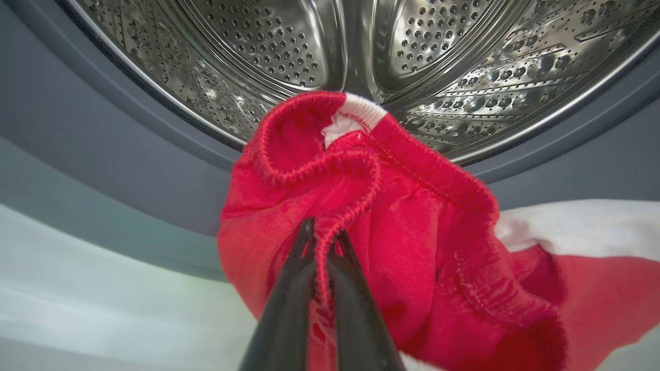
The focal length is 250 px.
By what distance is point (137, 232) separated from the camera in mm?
100

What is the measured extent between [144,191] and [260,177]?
4.8 centimetres

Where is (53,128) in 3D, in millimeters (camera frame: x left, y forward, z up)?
(97, 83, 18)

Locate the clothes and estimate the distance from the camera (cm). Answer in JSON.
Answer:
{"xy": [423, 247], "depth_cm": 10.2}

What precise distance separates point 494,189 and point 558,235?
0.055 meters

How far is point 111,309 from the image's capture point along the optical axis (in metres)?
0.140

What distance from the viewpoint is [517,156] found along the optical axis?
16.0cm

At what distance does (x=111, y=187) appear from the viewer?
92 millimetres

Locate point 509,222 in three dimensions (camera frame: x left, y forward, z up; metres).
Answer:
(-0.080, 0.112, -0.019)

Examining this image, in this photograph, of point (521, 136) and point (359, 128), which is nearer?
point (359, 128)

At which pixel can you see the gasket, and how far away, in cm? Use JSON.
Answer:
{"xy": [78, 129], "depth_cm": 9.1}

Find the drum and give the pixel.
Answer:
(258, 41)

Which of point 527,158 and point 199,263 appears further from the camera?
point 527,158

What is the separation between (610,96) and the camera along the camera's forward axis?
13.3 cm

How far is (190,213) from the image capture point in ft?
0.367

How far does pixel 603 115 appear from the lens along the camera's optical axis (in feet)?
0.435

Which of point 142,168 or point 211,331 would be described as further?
point 211,331

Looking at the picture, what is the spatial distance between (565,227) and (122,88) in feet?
0.700

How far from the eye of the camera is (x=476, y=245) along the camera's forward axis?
0.105 metres
